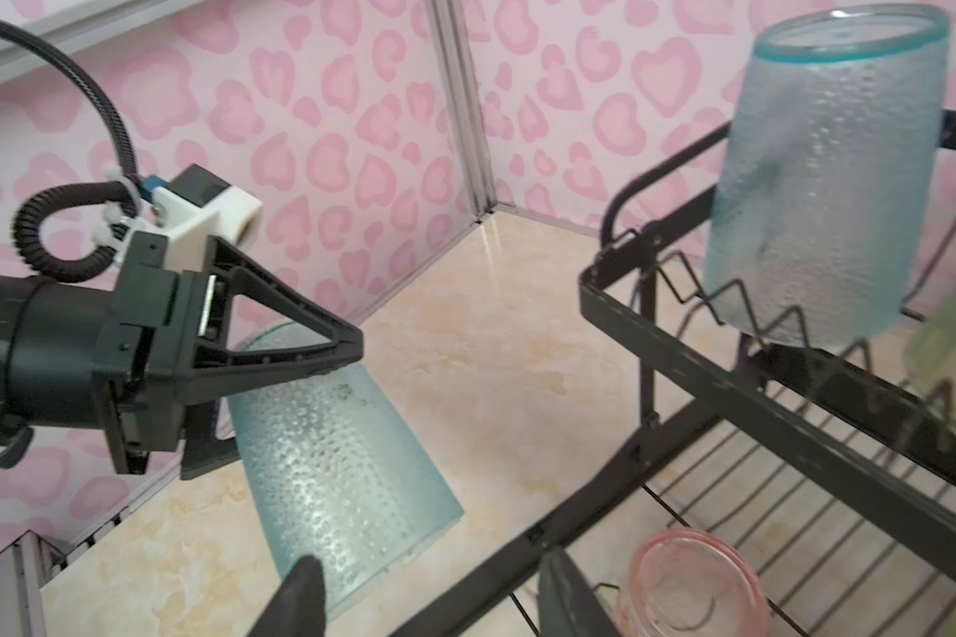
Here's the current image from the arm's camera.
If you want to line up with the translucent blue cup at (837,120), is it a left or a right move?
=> right
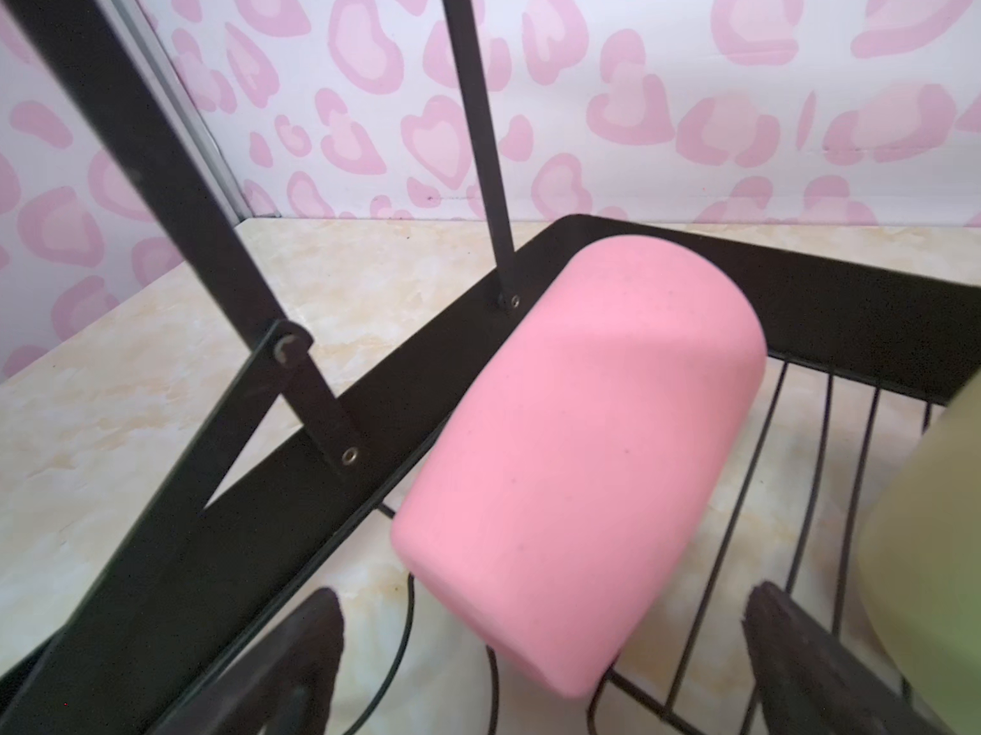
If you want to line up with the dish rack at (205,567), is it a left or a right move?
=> left
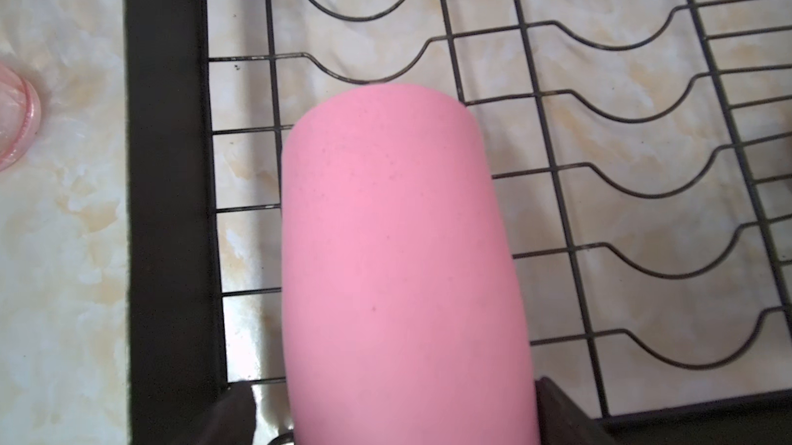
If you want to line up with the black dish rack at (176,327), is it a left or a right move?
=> left
